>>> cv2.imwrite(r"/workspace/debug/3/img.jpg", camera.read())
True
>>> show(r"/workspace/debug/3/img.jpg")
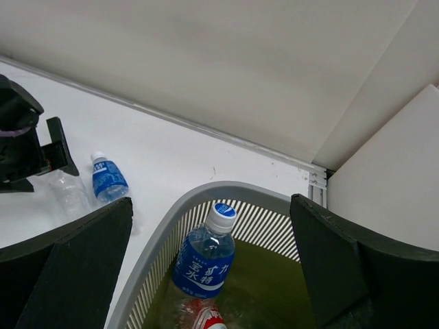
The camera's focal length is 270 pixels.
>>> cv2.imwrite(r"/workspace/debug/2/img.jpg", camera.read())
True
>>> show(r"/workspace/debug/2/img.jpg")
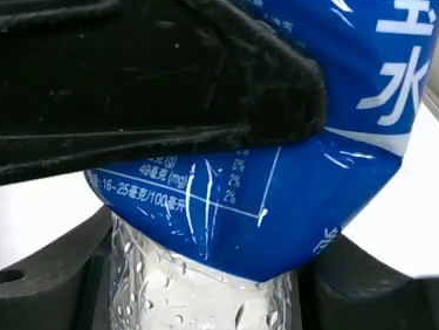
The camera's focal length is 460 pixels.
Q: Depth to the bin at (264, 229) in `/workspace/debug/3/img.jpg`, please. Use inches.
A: 13.4
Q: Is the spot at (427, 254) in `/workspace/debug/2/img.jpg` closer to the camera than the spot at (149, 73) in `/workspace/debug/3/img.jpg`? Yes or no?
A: Yes
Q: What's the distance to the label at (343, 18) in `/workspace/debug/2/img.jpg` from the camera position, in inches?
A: 2.6
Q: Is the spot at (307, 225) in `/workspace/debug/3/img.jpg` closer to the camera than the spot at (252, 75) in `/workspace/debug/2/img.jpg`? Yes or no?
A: No
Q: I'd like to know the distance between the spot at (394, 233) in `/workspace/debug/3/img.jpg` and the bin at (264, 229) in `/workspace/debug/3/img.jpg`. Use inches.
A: 12.6
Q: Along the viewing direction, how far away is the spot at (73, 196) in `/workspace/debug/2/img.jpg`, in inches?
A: 22.8
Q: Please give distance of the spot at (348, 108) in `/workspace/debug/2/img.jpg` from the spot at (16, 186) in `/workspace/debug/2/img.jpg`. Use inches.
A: 22.9
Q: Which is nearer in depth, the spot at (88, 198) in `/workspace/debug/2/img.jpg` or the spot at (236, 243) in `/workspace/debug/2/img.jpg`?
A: spot at (236, 243) in `/workspace/debug/2/img.jpg`
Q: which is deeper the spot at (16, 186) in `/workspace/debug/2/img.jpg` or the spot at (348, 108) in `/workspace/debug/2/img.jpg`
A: spot at (16, 186) in `/workspace/debug/2/img.jpg`
